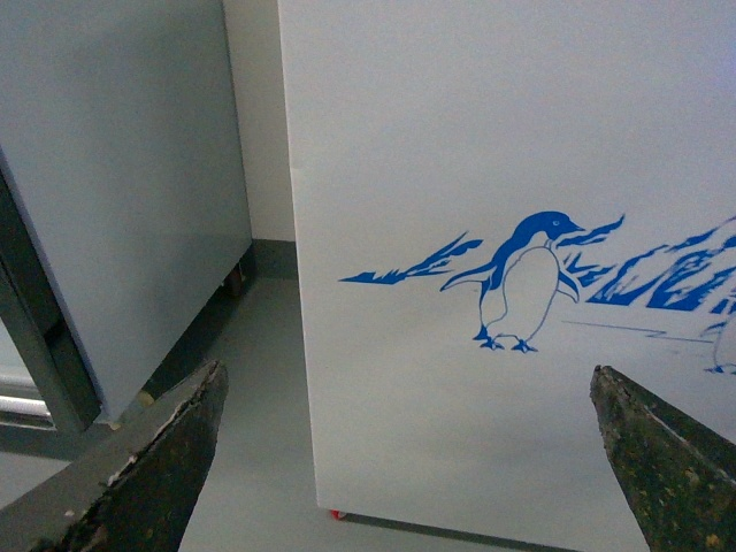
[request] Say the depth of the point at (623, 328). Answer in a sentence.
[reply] The point at (623, 328) sits 34.7 cm from the camera.
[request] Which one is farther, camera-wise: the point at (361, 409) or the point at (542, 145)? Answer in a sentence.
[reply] When the point at (361, 409) and the point at (542, 145) are compared by camera distance, the farther is the point at (361, 409).
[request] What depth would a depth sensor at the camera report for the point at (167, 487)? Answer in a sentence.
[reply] Seen from the camera, the point at (167, 487) lies at a depth of 7.6 cm.
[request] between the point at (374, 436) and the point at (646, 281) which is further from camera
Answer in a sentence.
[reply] Of the point at (374, 436) and the point at (646, 281), the one farther from the camera is the point at (374, 436).
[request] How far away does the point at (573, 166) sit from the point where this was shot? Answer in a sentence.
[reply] From where the picture was taken, the point at (573, 166) is about 29.4 cm away.
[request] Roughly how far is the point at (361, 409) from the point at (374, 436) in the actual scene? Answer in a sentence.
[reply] The point at (374, 436) lies at a distance from the point at (361, 409) of about 3.7 cm.
